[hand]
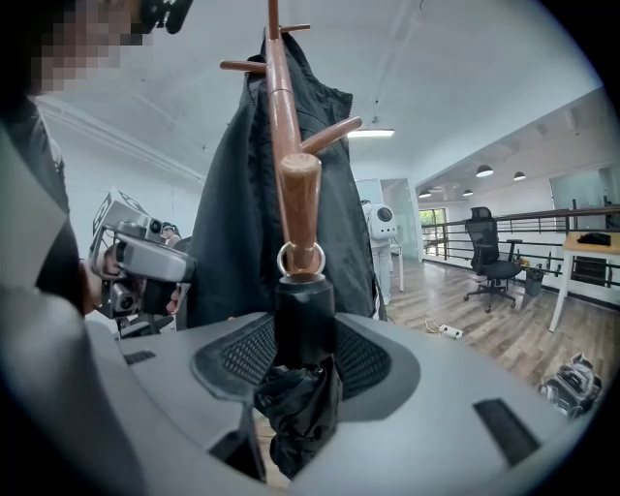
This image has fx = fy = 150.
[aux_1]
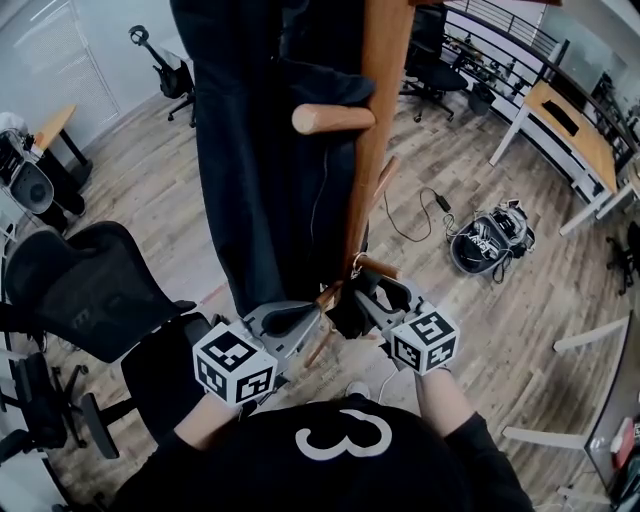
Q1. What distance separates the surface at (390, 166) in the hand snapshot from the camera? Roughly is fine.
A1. 333 cm

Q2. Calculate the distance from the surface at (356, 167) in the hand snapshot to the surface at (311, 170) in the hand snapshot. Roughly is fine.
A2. 411 cm

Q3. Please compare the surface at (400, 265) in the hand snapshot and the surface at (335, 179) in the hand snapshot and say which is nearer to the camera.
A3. The surface at (335, 179) in the hand snapshot

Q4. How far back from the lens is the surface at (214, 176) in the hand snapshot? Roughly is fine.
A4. 17 cm

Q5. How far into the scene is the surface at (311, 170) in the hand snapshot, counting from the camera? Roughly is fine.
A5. 6 cm

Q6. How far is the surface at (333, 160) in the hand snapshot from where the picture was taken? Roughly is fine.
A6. 16 cm

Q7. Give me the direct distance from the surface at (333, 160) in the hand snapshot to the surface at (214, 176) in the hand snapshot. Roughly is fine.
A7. 16 cm

